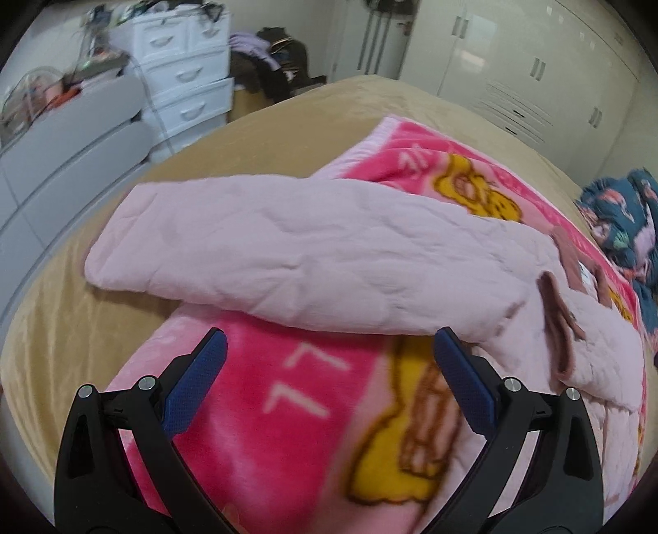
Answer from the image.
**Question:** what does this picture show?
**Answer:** A two-fingered gripper over a bed with pink bedding and a pale pink quilted item on it, in a bedroom with white furniture.

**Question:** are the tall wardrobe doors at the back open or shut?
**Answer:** The white wardrobe doors at the back are shut.

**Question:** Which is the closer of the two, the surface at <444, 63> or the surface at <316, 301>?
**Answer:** surface at <316, 301>

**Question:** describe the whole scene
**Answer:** A bedroom seen from above a bed with a tan cover, with a pale pink quilted garment or cover lying over a bright pink cartoon-print blanket. White drawers and cluttered surfaces are at the back left, white wardrobes are at the back right, and a blue patterned cloth is bunched up at the right edge. Two black gripper fingers with blue pads reach in from the bottom.

